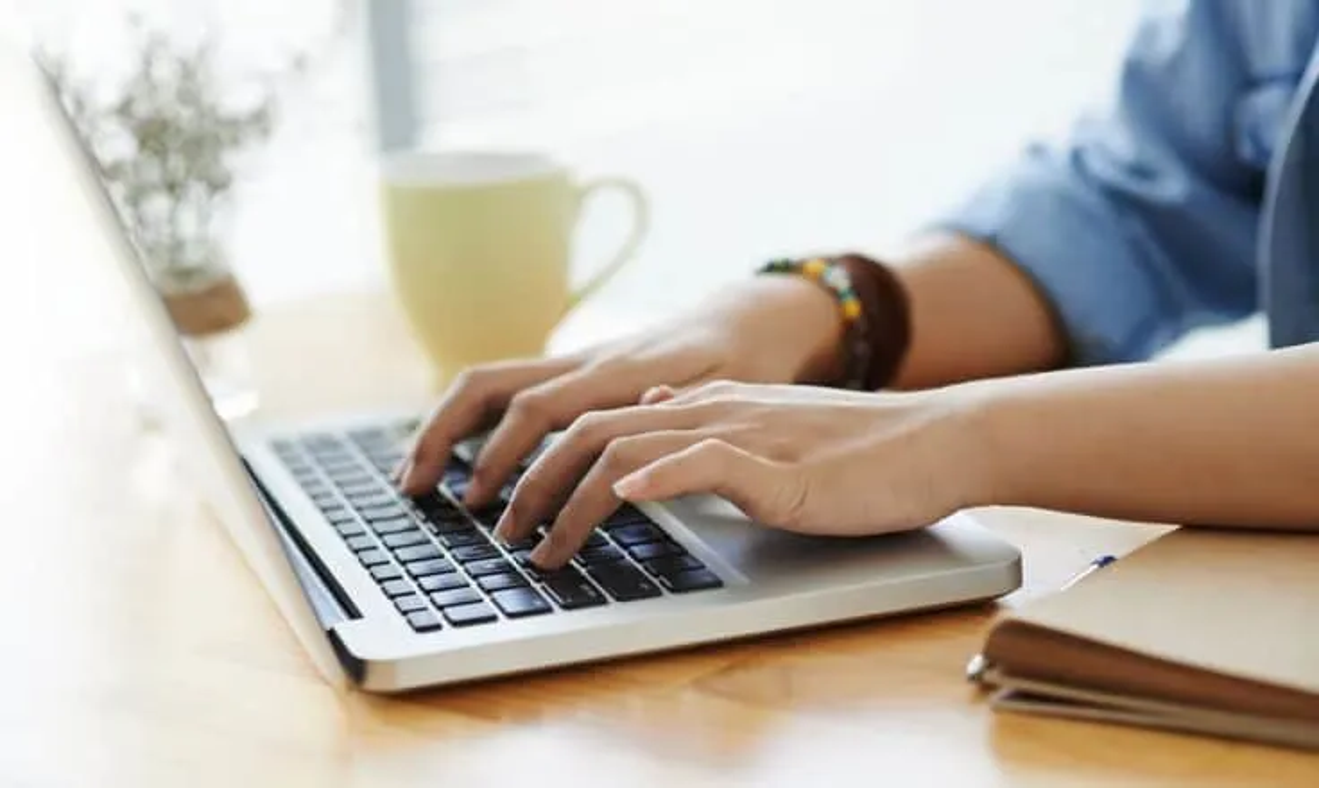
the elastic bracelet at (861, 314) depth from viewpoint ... 129 cm.
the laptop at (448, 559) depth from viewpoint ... 104 cm.
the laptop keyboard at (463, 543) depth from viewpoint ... 106 cm.
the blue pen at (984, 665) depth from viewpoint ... 96 cm.
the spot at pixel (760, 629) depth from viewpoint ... 100 cm.
